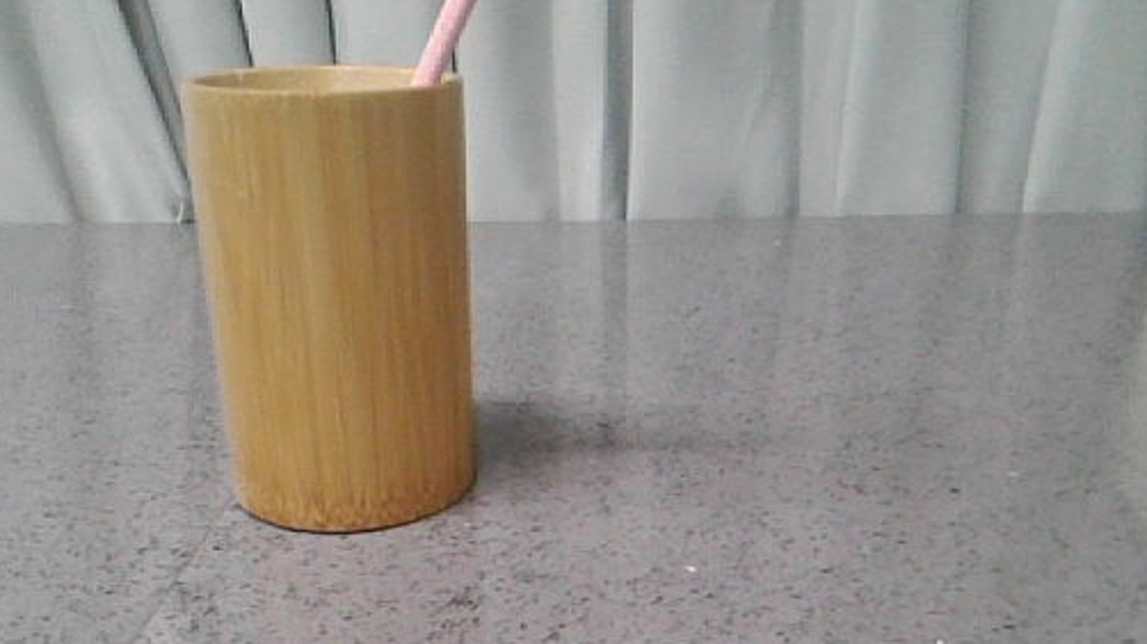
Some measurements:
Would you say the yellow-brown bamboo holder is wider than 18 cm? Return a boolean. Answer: False
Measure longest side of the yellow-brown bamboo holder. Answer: 14.9 cm.
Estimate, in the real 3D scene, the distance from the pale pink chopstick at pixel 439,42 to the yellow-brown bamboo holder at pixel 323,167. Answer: 4.8 cm.
